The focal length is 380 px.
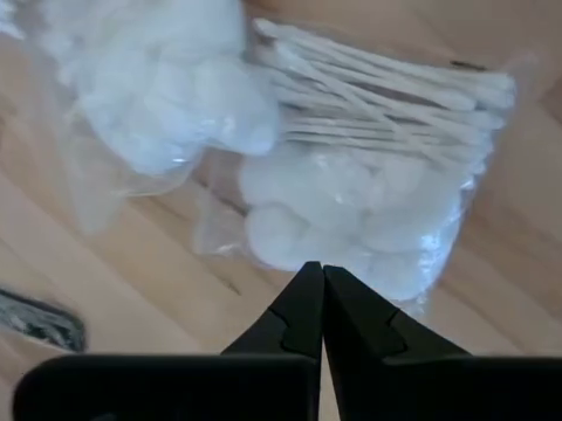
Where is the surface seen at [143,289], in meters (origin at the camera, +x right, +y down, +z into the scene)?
(-0.073, 0.042, 0.201)

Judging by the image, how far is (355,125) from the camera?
12.7 cm

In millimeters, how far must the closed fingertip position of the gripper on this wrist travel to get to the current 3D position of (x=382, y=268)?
37

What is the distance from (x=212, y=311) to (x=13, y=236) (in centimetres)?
13.3

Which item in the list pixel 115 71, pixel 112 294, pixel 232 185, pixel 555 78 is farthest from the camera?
pixel 112 294

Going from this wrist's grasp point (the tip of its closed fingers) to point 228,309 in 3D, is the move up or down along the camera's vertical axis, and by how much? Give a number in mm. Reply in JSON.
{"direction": "down", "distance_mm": 29}

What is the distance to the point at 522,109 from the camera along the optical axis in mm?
115

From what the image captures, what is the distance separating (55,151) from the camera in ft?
0.616

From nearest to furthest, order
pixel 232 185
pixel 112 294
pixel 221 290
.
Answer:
1. pixel 232 185
2. pixel 221 290
3. pixel 112 294

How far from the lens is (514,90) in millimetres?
114

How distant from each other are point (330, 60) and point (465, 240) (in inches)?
3.11

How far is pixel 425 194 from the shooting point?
0.124m

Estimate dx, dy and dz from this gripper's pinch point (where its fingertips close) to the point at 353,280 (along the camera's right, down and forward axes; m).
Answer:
(0.005, -0.002, -0.018)

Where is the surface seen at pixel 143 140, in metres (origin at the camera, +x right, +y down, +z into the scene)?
(-0.049, -0.025, 0.135)

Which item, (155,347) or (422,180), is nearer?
(422,180)

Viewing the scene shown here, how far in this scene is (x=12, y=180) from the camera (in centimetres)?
20.7

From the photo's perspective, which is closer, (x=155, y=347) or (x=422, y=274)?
(x=422, y=274)

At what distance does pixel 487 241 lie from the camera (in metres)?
0.132

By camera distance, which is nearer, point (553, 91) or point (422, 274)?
point (553, 91)

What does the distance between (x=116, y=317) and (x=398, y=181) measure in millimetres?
177

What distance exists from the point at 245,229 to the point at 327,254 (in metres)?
0.041

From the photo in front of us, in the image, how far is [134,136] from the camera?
13.6 centimetres

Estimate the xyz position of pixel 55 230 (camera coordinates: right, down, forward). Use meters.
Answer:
(-0.124, 0.011, 0.209)

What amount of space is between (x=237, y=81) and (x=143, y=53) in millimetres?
34

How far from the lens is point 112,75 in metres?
0.132

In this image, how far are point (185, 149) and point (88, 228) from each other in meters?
0.099

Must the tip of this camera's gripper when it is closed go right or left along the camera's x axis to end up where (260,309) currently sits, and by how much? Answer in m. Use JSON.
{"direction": "left", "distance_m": 0.022}
